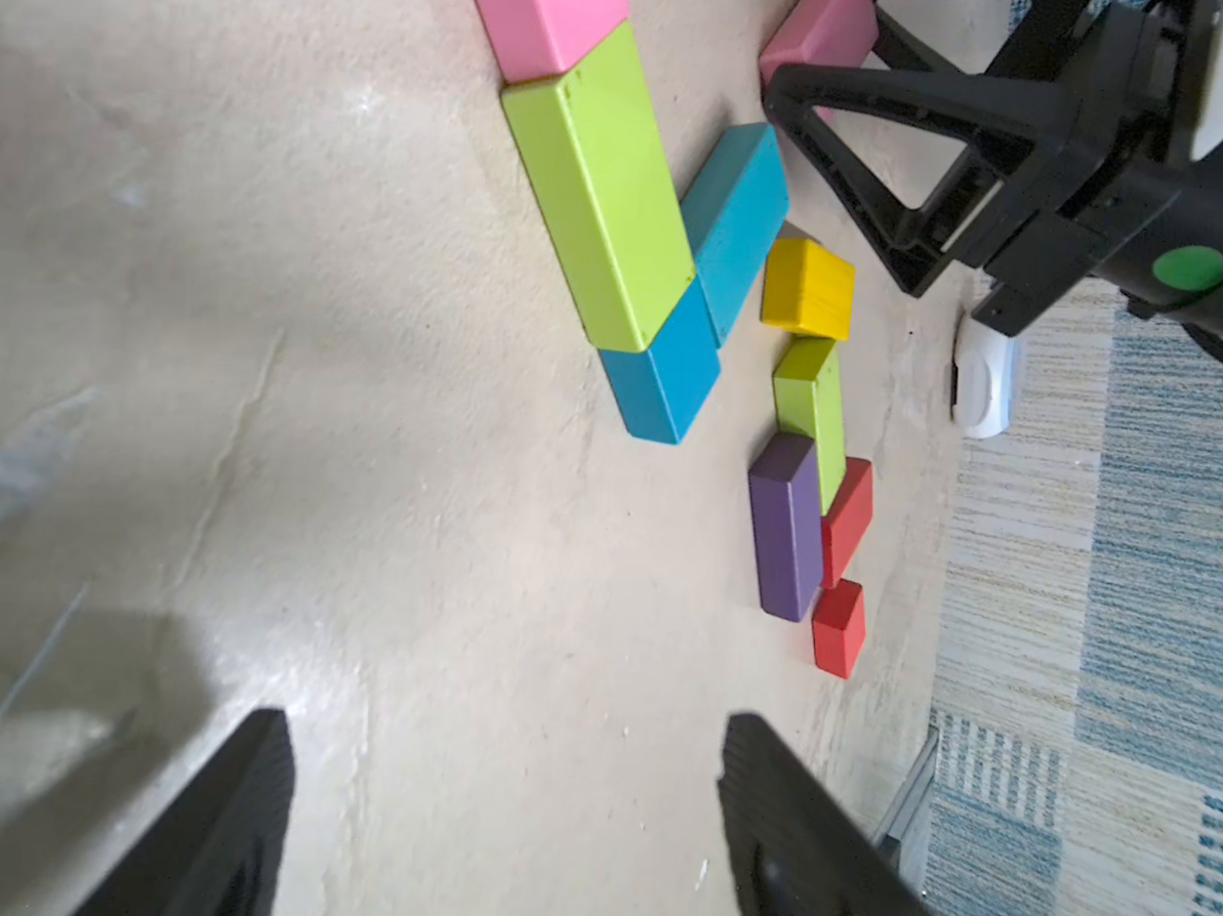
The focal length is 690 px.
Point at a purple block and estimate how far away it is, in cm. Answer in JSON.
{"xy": [788, 463], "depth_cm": 24.1}
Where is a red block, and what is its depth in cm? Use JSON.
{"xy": [837, 613], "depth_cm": 30.9}
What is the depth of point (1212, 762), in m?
0.553
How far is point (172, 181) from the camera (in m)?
0.087
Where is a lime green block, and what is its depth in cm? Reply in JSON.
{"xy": [583, 117], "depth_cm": 12.6}
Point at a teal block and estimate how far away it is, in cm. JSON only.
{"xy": [734, 203], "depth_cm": 17.8}
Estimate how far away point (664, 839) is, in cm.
21.3
